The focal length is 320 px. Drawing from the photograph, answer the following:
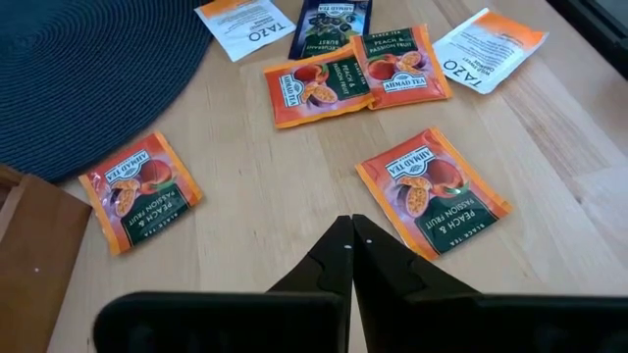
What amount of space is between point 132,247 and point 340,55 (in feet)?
0.690

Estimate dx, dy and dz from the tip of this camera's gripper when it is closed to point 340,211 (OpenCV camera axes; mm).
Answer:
(5, 1, 93)

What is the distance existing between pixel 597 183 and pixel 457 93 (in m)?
0.105

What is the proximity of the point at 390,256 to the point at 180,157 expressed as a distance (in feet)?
0.655

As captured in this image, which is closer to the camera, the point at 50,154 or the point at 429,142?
the point at 429,142

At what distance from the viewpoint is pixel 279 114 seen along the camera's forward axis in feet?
0.789

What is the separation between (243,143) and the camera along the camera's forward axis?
234mm

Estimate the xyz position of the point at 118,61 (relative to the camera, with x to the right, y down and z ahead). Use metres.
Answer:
(-0.180, -0.107, 0.285)

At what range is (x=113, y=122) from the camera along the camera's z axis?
0.252 meters

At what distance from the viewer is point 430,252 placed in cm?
18.2

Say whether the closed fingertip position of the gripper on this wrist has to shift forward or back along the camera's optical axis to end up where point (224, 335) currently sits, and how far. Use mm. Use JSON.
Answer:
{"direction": "back", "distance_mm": 74}

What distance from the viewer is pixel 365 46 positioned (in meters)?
0.265

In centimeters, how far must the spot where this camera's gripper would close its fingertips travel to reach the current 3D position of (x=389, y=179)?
10.4

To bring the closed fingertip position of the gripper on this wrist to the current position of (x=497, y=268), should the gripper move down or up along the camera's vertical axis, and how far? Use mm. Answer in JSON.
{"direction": "down", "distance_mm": 31}

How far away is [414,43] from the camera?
260mm

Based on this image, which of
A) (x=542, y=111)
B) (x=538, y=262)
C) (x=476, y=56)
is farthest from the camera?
(x=476, y=56)

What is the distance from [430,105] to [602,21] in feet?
0.548

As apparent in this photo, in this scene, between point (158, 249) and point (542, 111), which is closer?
point (158, 249)

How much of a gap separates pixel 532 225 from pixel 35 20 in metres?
0.481

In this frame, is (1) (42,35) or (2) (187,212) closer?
(2) (187,212)

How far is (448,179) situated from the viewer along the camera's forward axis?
0.658 ft

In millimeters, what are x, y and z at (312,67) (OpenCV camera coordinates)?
(-4, -92, 259)

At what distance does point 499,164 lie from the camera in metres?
0.208

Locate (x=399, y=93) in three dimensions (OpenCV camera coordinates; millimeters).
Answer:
(63, -65, 239)

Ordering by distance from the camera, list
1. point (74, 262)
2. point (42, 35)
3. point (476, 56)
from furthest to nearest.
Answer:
point (42, 35)
point (476, 56)
point (74, 262)

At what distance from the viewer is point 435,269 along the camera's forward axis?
0.230ft

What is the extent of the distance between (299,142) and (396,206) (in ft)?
0.271
